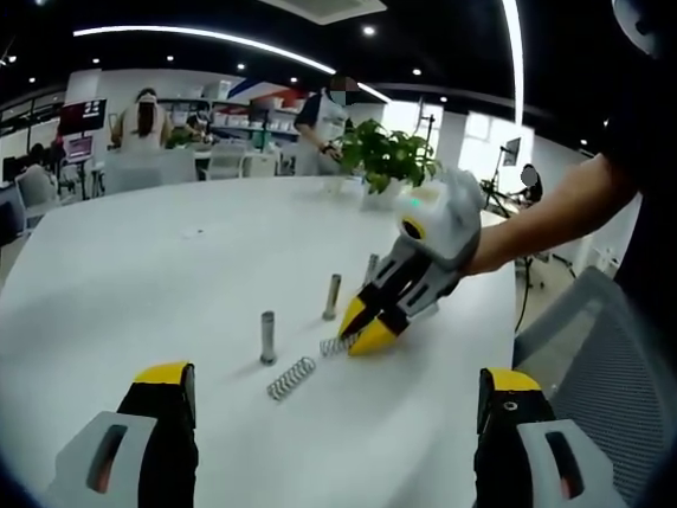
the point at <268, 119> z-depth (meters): 3.436
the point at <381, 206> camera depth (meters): 0.899
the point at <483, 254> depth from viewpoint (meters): 0.232
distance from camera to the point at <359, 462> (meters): 0.137
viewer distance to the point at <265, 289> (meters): 0.332
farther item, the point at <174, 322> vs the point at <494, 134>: point at <494, 134>
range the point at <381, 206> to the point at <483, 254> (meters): 0.690
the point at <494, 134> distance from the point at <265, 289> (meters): 5.245
